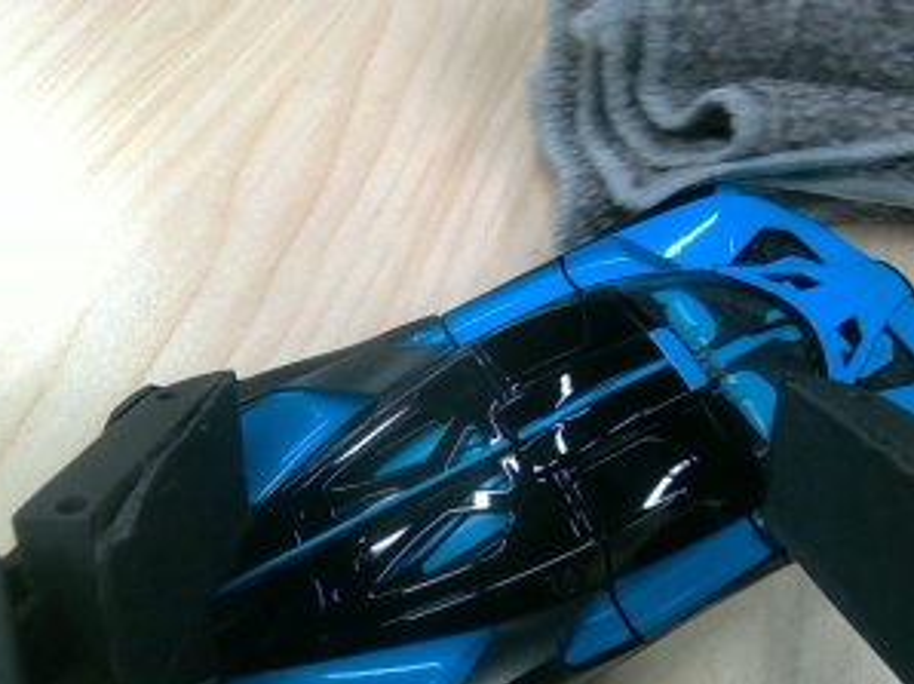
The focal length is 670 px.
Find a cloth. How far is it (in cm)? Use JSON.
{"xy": [838, 102], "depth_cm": 14.0}
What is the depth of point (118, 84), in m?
0.186
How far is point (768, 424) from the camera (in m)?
0.099
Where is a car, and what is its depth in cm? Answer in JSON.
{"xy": [504, 461], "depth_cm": 10.3}
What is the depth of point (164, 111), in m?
0.181
